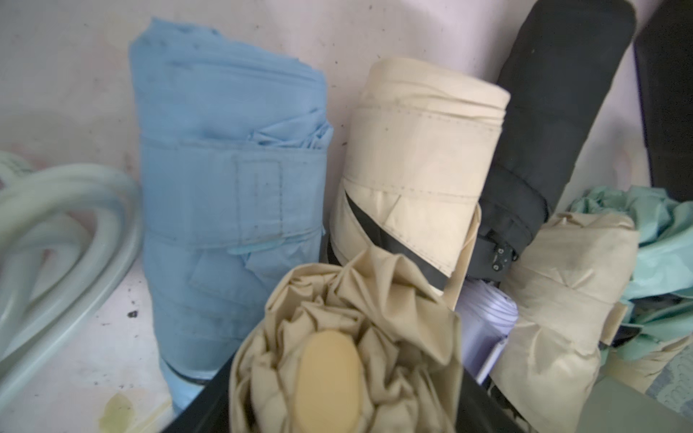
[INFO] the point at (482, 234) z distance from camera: 5.2 inches.
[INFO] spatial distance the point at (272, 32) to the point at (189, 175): 2.8 inches.
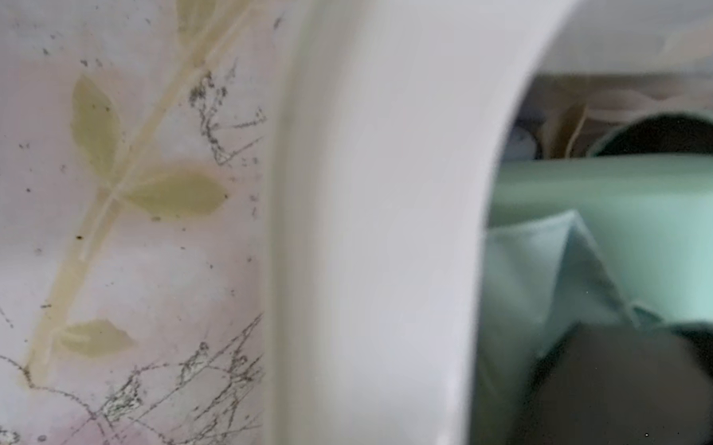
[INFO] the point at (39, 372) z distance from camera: 6.3 inches.
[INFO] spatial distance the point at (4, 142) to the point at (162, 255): 1.9 inches.
